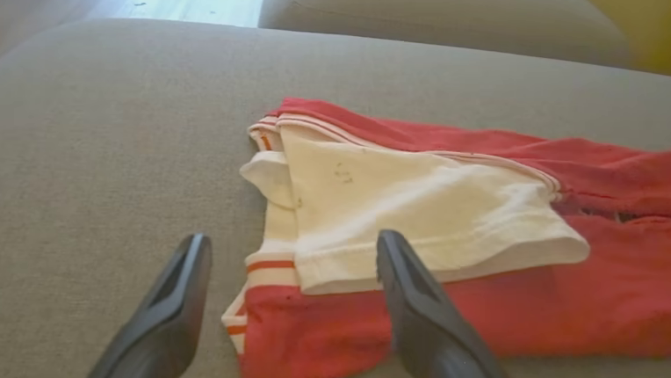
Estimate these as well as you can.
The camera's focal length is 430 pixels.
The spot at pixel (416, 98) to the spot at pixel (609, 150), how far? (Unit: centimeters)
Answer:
13.1 centimeters.
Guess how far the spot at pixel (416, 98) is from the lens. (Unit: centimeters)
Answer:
34.2 centimeters.
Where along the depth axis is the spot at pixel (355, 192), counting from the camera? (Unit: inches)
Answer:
8.8 inches.
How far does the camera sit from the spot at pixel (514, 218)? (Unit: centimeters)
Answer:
19.9 centimeters.
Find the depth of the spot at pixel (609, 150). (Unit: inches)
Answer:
11.1 inches.
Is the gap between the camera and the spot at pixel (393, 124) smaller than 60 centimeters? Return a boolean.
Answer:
True
